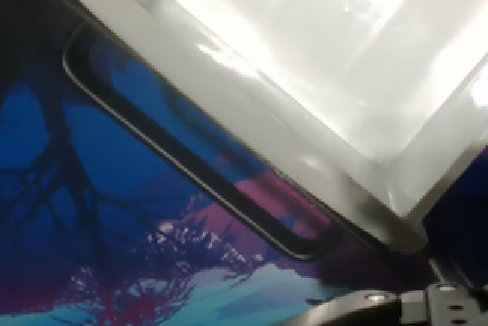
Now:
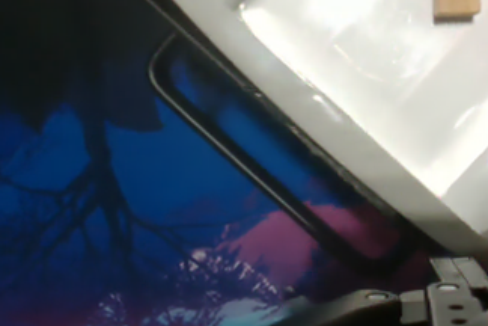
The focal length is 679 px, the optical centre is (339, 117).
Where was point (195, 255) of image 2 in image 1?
[162, 228]
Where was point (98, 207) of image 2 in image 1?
[62, 184]
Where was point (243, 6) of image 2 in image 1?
out of view
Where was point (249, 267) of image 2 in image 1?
[216, 238]
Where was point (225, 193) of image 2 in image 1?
hidden
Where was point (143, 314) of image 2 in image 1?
[115, 286]
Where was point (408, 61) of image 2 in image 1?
[347, 30]
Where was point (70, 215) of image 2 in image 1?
[35, 193]
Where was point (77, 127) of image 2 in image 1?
[35, 106]
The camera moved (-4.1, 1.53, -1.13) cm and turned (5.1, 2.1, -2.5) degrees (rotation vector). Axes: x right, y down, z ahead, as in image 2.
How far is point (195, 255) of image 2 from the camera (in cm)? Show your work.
Match in image 1: (162, 228)
Lens distortion: small
Without the rotation = (162, 228) rotated by (-5.1, -2.1, 2.5) degrees = (125, 284)
Parallax in x = 125 - 195 = -70 px
Pixels from centre = 125 - 339 = -214 px
Depth = (focal length * move right - pixels from centre * move ahead) / parallax = (679 * (-4.1) - (-214) * (-1.13)) / (-70) = (-2783.9 - 241.82) / (-70) = -3025.72 / (-70) = 43.2 cm
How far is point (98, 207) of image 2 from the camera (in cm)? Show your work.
Match in image 1: (62, 184)
Lens distortion: small
Without the rotation = (62, 184) rotated by (-5.1, -2.1, 2.5) degrees = (25, 234)
Parallax in x = 25 - 98 = -73 px
Pixels from centre = 25 - 339 = -314 px
Depth = (focal length * move right - pixels from centre * move ahead) / parallax = (679 * (-4.1) - (-314) * (-1.13)) / (-73) = (-2783.9 - 354.82) / (-73) = -3138.72 / (-73) = 43.0 cm
